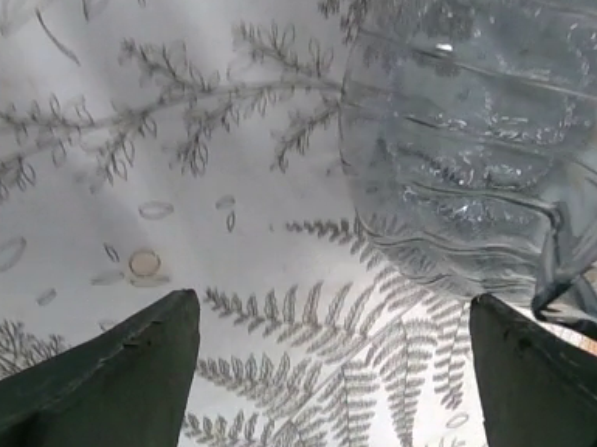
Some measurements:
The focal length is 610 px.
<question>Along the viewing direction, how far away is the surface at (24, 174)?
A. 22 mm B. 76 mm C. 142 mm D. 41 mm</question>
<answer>C. 142 mm</answer>
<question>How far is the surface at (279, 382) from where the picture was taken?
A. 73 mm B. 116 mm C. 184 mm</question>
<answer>C. 184 mm</answer>
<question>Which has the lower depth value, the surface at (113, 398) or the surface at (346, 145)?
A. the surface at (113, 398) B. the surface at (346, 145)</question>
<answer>A. the surface at (113, 398)</answer>
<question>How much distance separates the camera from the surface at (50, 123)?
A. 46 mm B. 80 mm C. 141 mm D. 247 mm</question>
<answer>C. 141 mm</answer>
